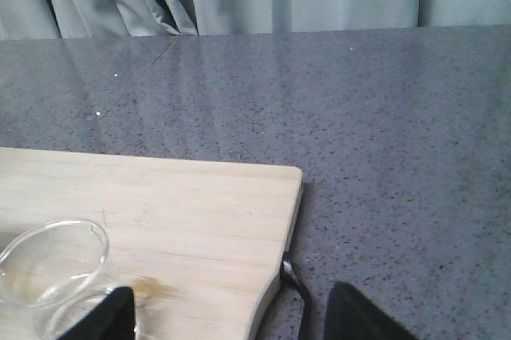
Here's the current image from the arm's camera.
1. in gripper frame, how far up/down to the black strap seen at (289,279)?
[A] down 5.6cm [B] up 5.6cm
A
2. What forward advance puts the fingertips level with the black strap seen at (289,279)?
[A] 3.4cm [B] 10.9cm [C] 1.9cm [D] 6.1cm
B
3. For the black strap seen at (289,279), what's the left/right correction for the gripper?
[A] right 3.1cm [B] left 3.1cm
A
